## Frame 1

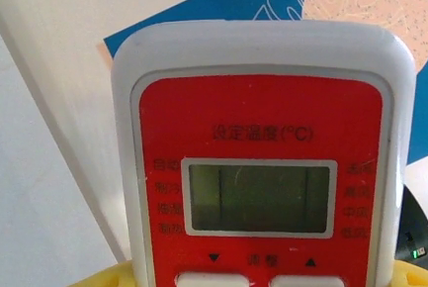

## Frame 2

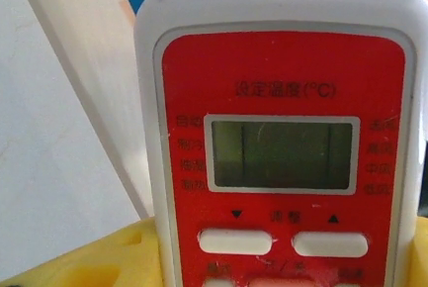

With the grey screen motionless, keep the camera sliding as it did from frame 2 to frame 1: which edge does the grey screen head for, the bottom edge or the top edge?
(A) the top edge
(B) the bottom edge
(B)
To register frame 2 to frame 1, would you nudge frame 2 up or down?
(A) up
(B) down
(B)
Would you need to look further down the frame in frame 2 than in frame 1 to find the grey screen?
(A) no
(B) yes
(A)
